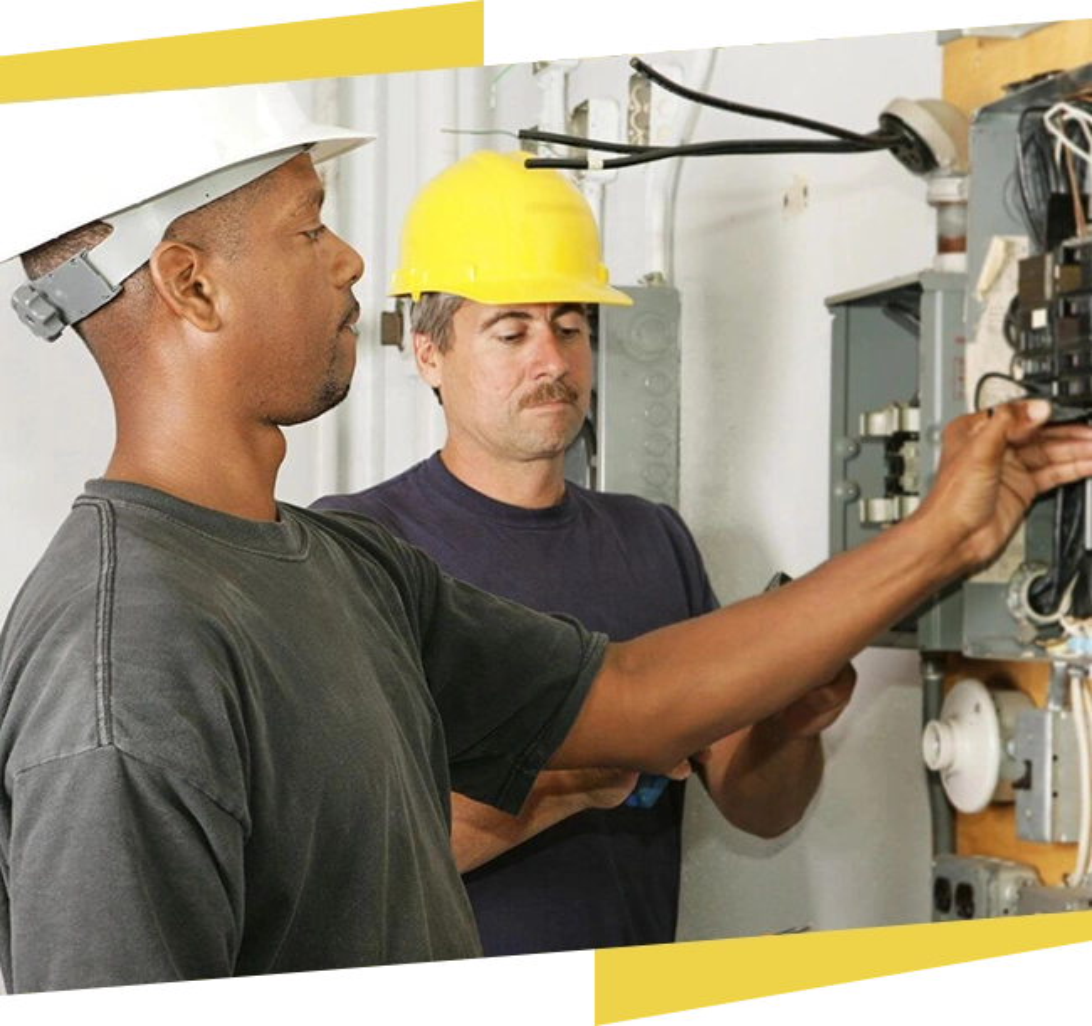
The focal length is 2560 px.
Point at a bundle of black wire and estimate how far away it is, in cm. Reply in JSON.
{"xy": [711, 148], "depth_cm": 275.9}
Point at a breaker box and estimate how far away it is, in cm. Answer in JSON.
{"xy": [894, 418], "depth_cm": 285.4}
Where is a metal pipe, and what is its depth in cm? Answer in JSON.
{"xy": [934, 778], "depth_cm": 288.8}
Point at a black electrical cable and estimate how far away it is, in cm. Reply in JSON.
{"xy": [701, 150], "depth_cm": 275.2}
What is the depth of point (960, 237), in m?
2.810
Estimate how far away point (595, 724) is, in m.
2.475
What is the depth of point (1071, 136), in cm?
272.5
